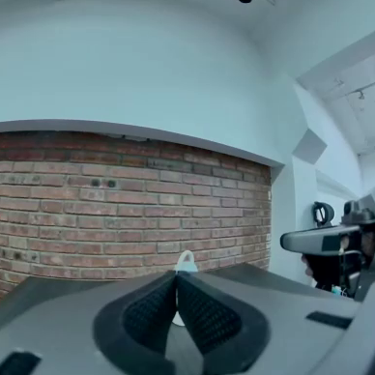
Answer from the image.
Estimate depth: the cup near <190, 267>. In m, please. Answer in a sentence. The depth of the cup near <190, 267> is 0.371 meters.
How far off is the point at <267, 209> from whoever took this picture, in m? Answer in a sentence. The range from the camera to the point at <267, 209> is 0.994 meters.
the camera and the point at <156, 191> less than 1 meter apart? Yes.
